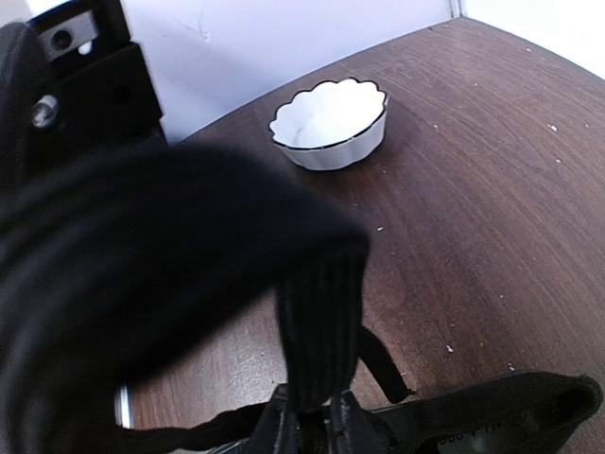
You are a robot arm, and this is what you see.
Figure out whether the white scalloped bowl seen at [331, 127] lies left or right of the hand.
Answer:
Right
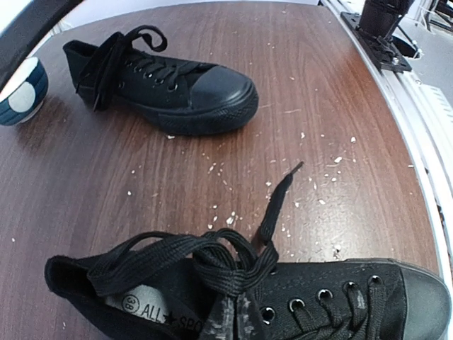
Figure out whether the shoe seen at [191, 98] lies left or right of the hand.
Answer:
Left
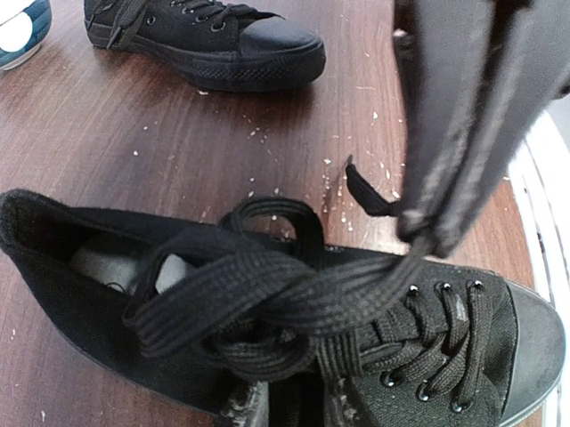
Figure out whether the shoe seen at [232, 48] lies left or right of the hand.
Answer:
Left
